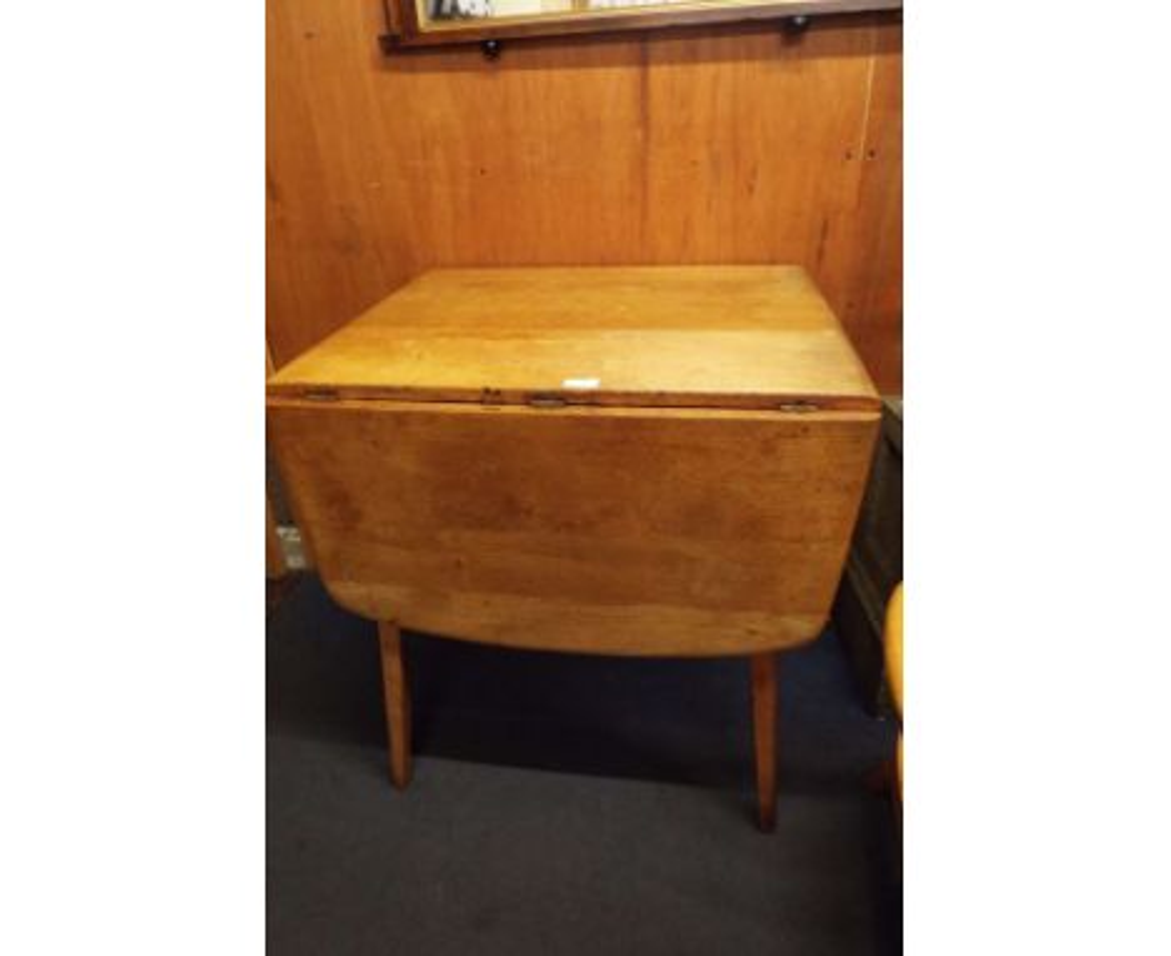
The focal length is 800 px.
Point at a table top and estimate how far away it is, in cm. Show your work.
Location: (594, 341)
Edges: (268, 381), (849, 341)
Span in the image = sqrt((849 - 268)**2 + (381 - 341)**2) = 582 px
Actual span ~ 76.5 cm
Distance from the camera = focal length * actual span / span in the image = 800 * 76.5 / 582 = 105.2 cm
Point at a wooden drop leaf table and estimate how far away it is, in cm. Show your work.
Location: (584, 466)
Edges: (278, 461), (864, 471)
Span in the image = sqrt((864 - 278)**2 + (471 - 461)**2) = 586 px
Actual span ~ 73.5 cm
Distance from the camera = focal length * actual span / span in the image = 800 * 73.5 / 586 = 100.3 cm
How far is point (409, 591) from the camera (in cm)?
111.3
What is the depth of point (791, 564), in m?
0.974
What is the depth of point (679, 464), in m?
0.935
